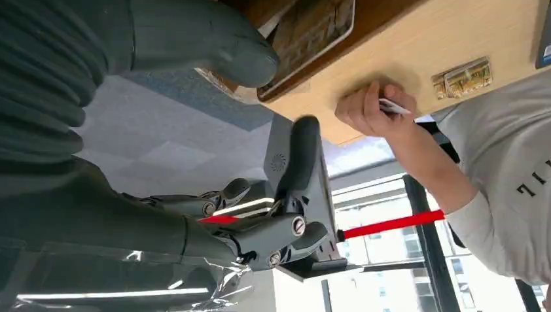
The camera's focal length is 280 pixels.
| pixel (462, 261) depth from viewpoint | 276 cm |
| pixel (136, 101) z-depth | 161 cm |
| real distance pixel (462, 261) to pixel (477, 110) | 272 cm |
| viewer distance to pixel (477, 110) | 69 cm |
